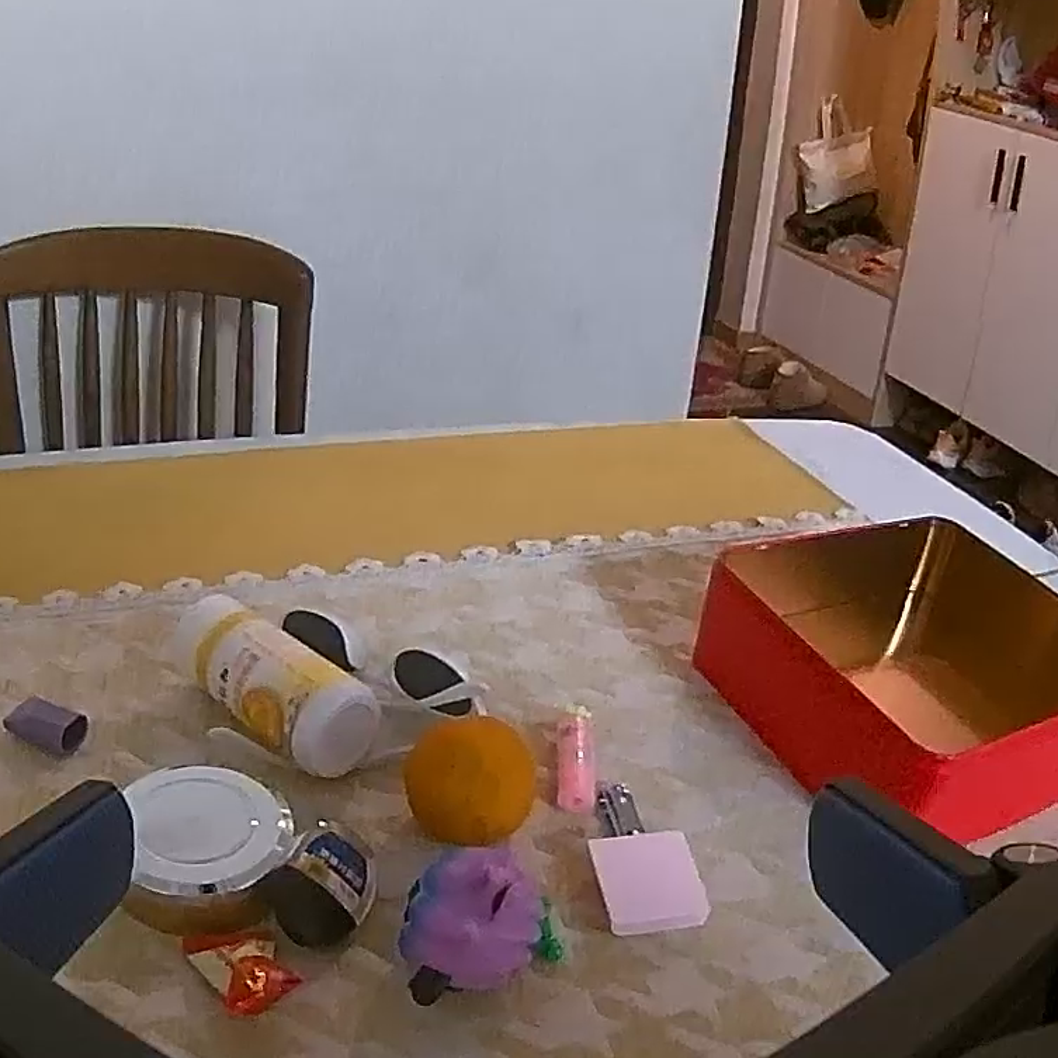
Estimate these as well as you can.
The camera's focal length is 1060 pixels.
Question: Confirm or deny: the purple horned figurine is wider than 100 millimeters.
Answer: No.

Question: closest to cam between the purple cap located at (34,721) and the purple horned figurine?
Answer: The purple horned figurine.

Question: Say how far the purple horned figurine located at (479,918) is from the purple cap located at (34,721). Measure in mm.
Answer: 231 millimeters.

